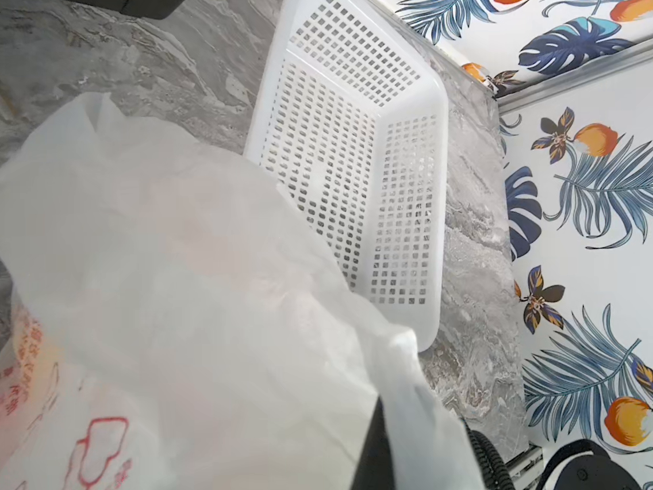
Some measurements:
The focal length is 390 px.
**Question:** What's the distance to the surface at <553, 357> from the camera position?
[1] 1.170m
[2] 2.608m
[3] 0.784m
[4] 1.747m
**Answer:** [3]

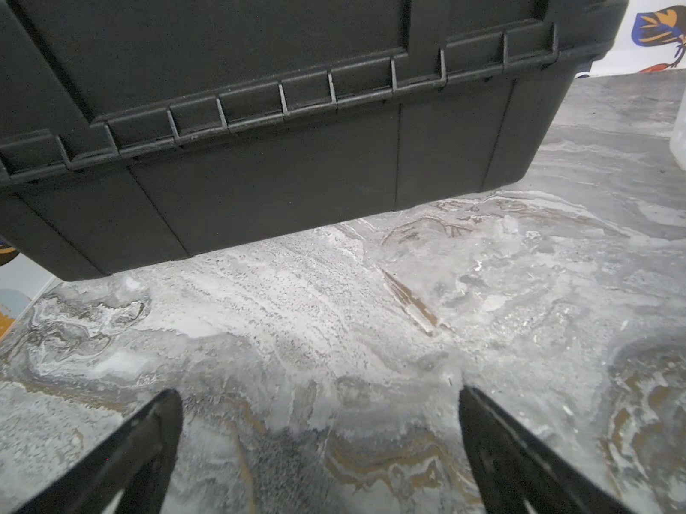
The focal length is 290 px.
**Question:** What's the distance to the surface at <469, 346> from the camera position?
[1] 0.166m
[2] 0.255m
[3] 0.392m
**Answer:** [1]

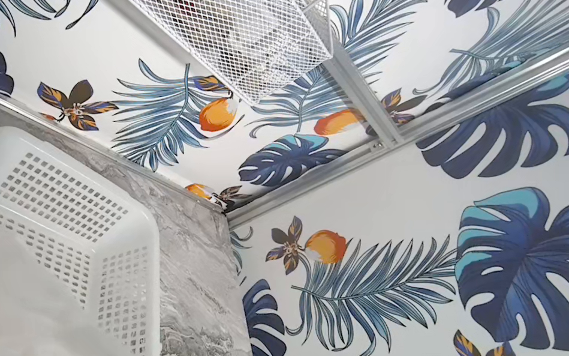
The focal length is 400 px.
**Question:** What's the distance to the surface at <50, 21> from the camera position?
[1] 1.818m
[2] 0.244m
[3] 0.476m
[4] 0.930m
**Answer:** [3]

